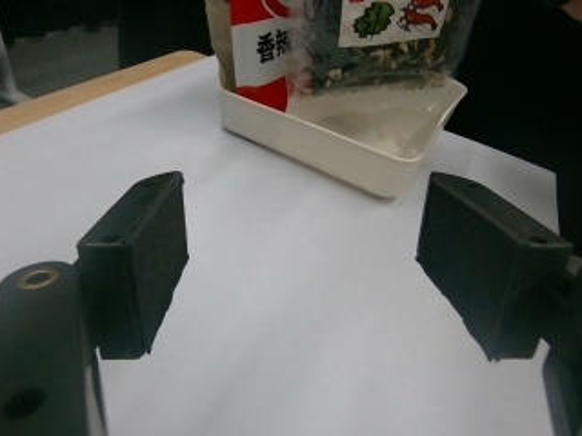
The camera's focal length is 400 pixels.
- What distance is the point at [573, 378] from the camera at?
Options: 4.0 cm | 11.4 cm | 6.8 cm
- 6.8 cm
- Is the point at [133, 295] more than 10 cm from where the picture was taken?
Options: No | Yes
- No
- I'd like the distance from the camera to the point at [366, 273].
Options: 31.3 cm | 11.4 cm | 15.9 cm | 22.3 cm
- 31.3 cm
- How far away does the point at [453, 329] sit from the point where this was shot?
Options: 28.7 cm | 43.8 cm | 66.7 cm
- 28.7 cm
